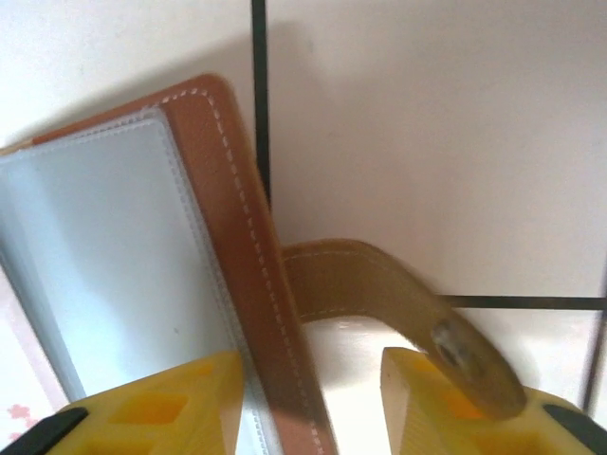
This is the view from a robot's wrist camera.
I need the offset from my fingertips to the snap strap at 398,289 along my own left/right, up/down and forward/back axes. Answer: Right 2.4 centimeters, up 1.2 centimeters, forward 1.7 centimeters
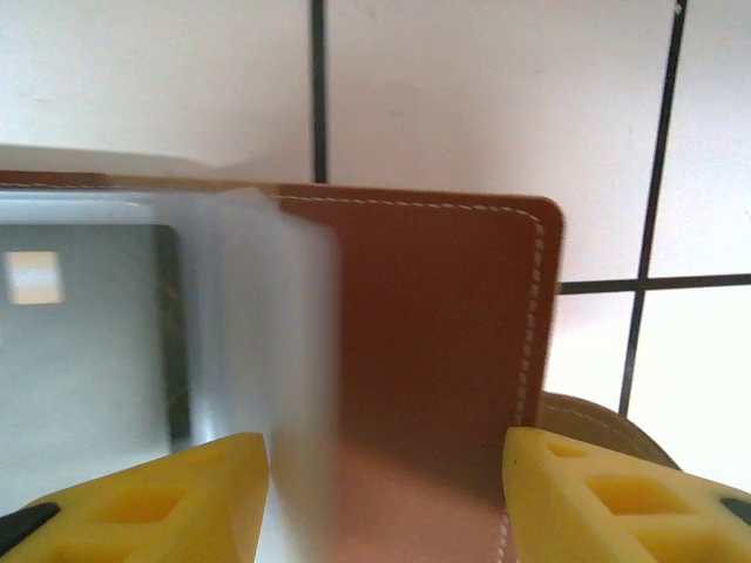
I need the offset from my fingertips to the grey credit card at 82,353 along my own left/right, up/down and forward/back axes. Answer: Left 7.4 centimeters, up 0.7 centimeters, forward 2.5 centimeters
